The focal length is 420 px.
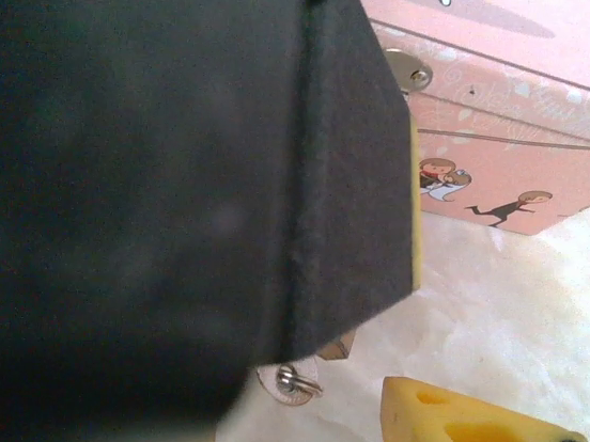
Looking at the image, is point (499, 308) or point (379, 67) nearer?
point (379, 67)

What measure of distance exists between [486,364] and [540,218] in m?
0.070

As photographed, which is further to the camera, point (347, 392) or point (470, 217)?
point (470, 217)

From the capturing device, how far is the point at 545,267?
0.201 m

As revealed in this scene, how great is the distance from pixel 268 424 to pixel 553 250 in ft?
0.531

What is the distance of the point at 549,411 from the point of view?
0.170 m

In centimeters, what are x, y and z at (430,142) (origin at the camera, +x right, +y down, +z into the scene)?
(4.5, -2.6, 14.1)

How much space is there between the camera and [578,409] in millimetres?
174

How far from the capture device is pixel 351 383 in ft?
0.508

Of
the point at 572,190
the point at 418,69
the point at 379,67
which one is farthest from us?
the point at 572,190

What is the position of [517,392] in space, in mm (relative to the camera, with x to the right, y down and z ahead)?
(93, 72, 170)

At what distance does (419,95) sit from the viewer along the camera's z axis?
12.0 cm

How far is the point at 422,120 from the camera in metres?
0.130

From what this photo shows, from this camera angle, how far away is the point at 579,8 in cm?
13.6

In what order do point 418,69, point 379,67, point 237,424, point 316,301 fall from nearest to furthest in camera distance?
1. point 316,301
2. point 379,67
3. point 418,69
4. point 237,424

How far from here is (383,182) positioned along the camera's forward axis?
0.209 feet

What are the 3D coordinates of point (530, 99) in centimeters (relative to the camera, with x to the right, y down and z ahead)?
(6.6, -3.4, 11.7)

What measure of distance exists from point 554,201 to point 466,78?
0.090m

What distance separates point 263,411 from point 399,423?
7.7cm

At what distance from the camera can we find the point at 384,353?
0.535 ft

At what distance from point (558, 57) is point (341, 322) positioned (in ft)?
0.388

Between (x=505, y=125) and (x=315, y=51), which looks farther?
(x=505, y=125)

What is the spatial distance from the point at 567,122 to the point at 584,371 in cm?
12.3
